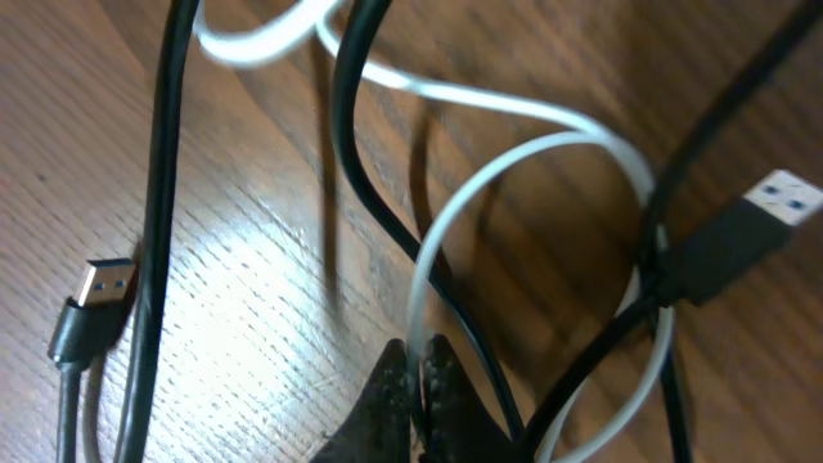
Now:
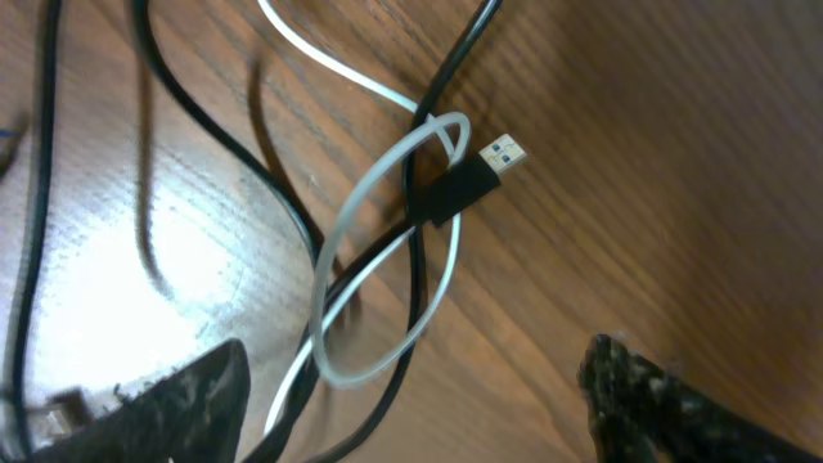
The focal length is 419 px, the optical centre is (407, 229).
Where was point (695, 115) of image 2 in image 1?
out of view
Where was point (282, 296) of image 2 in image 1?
hidden
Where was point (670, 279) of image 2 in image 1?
out of view
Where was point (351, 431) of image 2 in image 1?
out of view
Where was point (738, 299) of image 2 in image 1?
out of view
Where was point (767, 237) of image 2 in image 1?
out of view
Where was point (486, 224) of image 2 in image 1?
[697, 346]
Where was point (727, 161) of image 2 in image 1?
out of view
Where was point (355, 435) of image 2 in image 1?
out of view
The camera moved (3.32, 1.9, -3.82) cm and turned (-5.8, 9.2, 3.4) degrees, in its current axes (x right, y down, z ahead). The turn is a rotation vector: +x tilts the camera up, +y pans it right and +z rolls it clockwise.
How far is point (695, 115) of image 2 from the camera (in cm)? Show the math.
In image 1: out of view, so can't triangulate
Depth by eye ≈ 17.7 cm
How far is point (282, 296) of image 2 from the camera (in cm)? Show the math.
In image 1: hidden, so can't triangulate
Depth by eye ≈ 17.0 cm
